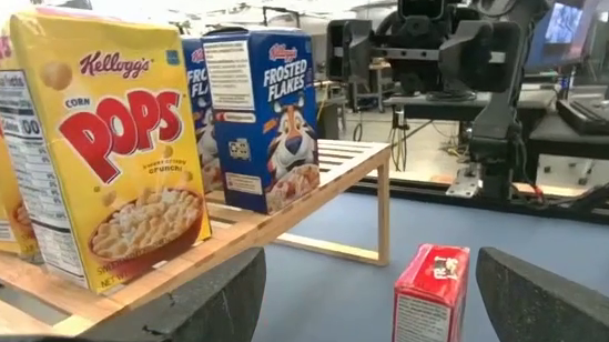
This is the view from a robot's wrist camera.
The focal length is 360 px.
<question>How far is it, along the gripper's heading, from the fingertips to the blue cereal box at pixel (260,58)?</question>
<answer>around 14.1 cm</answer>
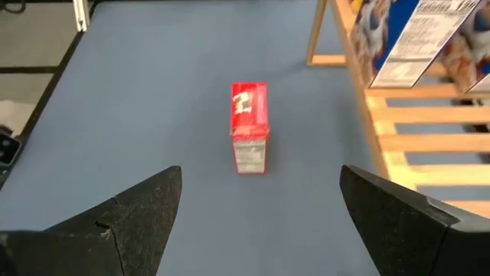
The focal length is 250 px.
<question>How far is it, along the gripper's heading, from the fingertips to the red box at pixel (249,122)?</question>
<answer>around 15.7 cm</answer>
